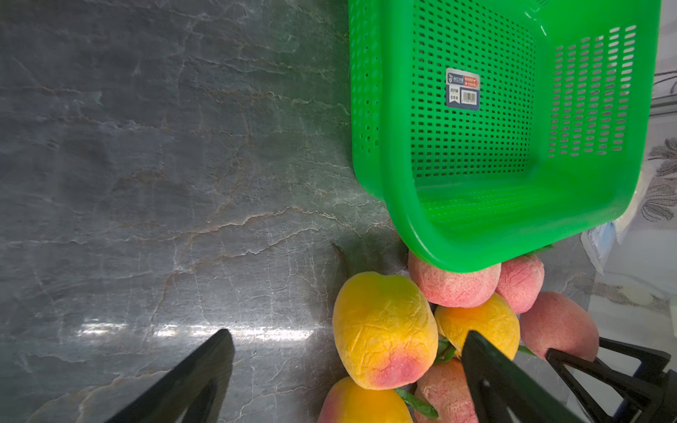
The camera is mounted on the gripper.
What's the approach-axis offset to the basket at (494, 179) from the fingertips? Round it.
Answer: 22 centimetres.
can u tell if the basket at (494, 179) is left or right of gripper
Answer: Right.
